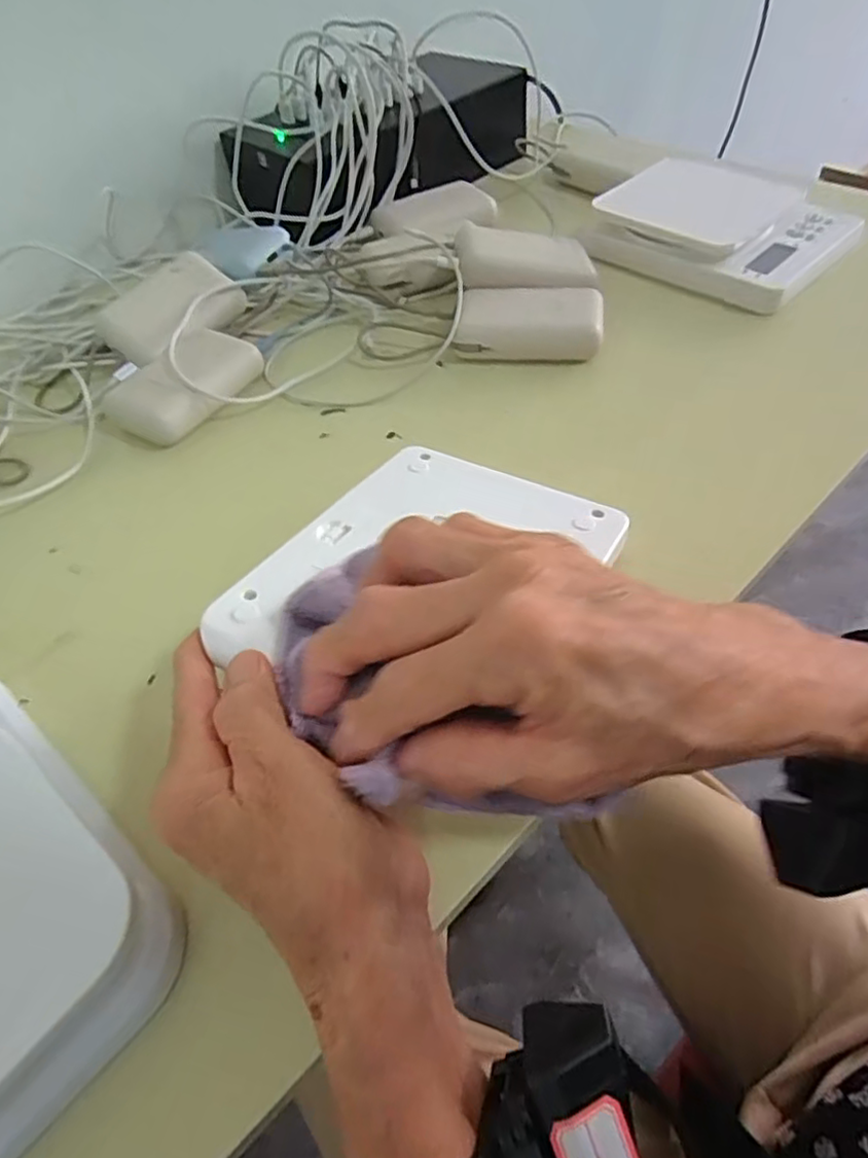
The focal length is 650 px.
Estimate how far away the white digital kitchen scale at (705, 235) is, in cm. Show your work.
Edge pixels: (599, 194), (825, 271)
True size ≈ 18.9 cm
Size in the image = √((825 - 599)² + (271 - 194)²) = 239 px
Depth = focal length · true size / size in the image = 650 · 18.9 / 239 = 51.4 cm
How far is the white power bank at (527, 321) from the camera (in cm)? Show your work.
Edge pixels: (457, 325), (603, 325)
True size ≈ 10.4 cm
Size in the image = 603 - 457 = 146 px
Depth = focal length · true size / size in the image = 650 · 10.4 / 146 = 46.3 cm
